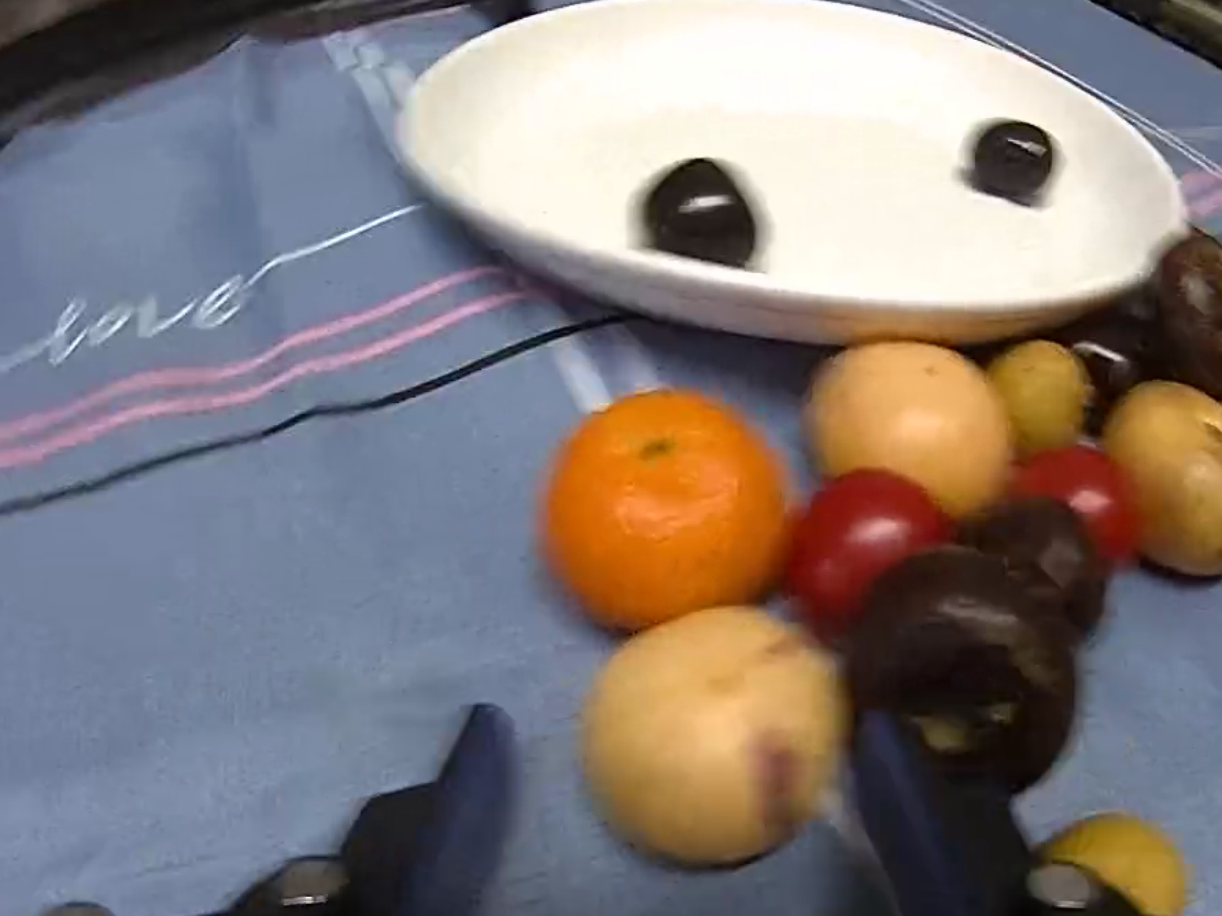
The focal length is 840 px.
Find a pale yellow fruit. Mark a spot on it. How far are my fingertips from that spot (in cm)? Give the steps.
Where the fingertips would meet: pixel (675, 725), depth ≈ 13.1 cm
Pale yellow fruit: pixel (715, 734), depth ≈ 11.3 cm
Forward = object depth - fingertip depth = 11.3 - 13.1 = -1.8 cm
Right of the fingertips ≈ 0.5 cm
Down from the fingertips ≈ -0.3 cm
Total distance = √(forward² + right² + down²) = √((-1.8)² + 0.5² + (-0.3)²) = 1.9 cm
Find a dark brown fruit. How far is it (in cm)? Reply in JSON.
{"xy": [968, 686], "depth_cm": 11.0}
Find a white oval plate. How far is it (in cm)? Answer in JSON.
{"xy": [543, 100], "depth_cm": 28.2}
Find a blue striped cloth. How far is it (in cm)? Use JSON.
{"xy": [63, 594], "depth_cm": 14.5}
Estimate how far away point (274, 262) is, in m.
0.22
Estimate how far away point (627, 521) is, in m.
0.14
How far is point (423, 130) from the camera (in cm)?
22.2
